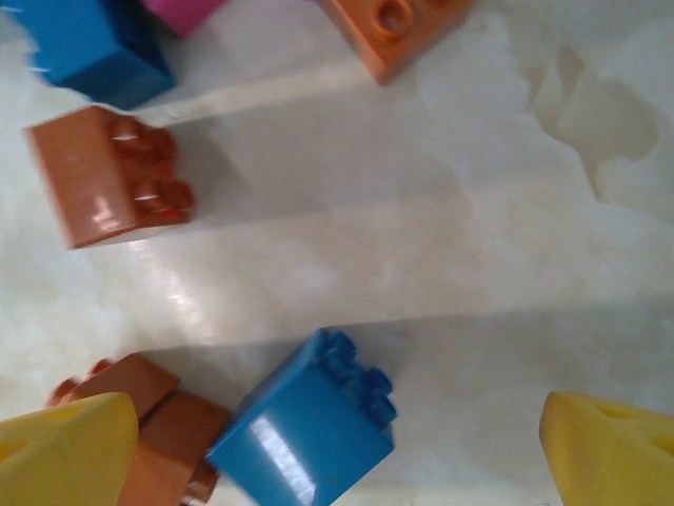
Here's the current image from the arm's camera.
Which side of the magenta pink lego @ (183, 16) is the midpoint between the blue lego @ (310, 431) and the magenta pink lego @ (183, 16), left or right?
=> right
To crop this photo so the magenta pink lego @ (183, 16) is cut out but the blue lego @ (310, 431) stays in, which side should be trimmed: left or right?
=> left
In pixel coordinates where y counts downward from the top row, which of the magenta pink lego @ (183, 16) or the blue lego @ (310, 431) has the larger y value?
=> the blue lego
For a loop over y counting up from 0 in top-left-origin pixel coordinates, which is reached first, the magenta pink lego @ (183, 16) or the blue lego @ (310, 431)?
=> the magenta pink lego
